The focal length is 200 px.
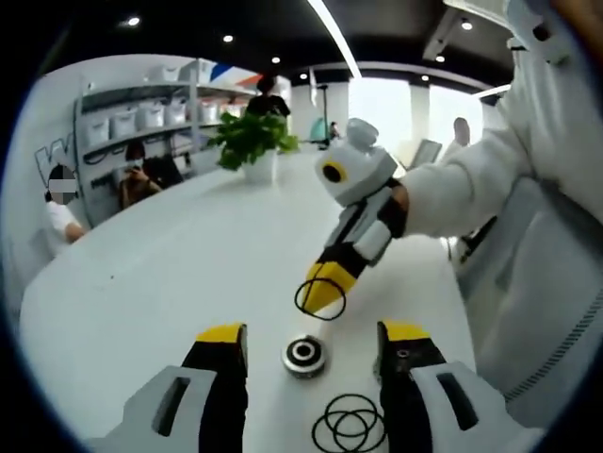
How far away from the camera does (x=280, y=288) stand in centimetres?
25.5

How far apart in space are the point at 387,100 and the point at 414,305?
17.185 feet

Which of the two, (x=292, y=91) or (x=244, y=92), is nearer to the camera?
(x=244, y=92)

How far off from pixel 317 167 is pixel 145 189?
5.241ft

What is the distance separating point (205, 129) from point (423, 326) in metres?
3.18

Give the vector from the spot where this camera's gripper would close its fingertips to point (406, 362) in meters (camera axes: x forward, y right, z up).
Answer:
(-0.054, 0.037, 0.004)

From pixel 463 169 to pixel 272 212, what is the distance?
1.345 ft

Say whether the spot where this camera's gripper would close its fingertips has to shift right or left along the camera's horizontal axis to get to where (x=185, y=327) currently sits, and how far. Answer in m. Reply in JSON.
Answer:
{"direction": "left", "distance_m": 0.153}

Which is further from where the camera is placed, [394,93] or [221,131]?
[394,93]

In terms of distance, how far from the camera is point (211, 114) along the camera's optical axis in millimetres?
2076

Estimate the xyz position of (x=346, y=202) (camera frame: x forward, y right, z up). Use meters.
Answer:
(0.225, 0.044, 0.033)

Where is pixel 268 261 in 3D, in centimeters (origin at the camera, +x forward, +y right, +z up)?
(30.6, -6.3, -4.8)

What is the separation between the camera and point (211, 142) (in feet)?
2.10

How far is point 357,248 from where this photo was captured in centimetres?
15.7

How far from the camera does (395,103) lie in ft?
12.55

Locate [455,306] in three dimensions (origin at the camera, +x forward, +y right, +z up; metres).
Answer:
(0.195, 0.192, -0.098)

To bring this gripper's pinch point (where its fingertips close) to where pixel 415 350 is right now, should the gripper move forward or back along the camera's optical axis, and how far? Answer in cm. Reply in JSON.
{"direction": "back", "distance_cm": 4.7}

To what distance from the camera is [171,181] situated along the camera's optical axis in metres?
1.43

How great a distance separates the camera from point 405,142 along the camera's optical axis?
4.16m

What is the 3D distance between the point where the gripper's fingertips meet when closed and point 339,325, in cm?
9.9

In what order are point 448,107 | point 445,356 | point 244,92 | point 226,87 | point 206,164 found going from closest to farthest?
point 445,356 → point 206,164 → point 226,87 → point 244,92 → point 448,107

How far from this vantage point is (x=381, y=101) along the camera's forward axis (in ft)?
12.93

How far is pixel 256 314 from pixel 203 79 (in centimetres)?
283.5

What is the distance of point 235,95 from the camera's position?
252.6 cm

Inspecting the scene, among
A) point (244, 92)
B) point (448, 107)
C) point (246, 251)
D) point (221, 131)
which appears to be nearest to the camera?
point (246, 251)

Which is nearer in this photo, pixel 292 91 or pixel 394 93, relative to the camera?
pixel 394 93

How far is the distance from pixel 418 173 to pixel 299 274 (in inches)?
8.21
